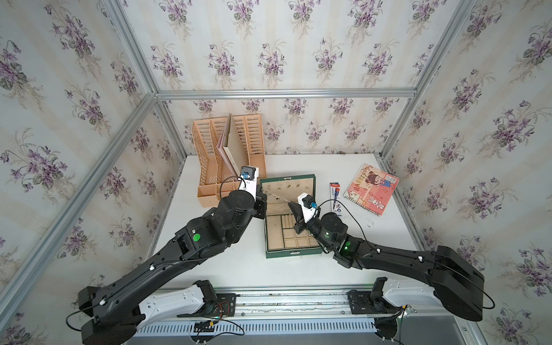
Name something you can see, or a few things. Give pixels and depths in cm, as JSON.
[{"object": "beaded silver jewelry chain", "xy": [279, 190], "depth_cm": 88.5}, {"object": "aluminium front rail", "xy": [306, 301], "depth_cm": 76.4}]
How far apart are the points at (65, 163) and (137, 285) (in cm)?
43.7
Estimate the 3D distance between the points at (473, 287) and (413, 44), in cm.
86.5
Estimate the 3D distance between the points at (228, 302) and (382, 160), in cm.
110.5
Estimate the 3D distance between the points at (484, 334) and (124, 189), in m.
1.35
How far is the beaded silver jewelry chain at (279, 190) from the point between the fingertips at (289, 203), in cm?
14.1
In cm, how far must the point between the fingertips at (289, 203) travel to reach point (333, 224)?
20.8
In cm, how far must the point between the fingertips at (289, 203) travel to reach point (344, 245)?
22.9
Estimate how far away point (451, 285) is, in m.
0.42
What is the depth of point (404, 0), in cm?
74.4
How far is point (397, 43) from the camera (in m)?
0.84
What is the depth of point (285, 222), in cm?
90.1
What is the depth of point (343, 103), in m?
1.05
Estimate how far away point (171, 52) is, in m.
0.85
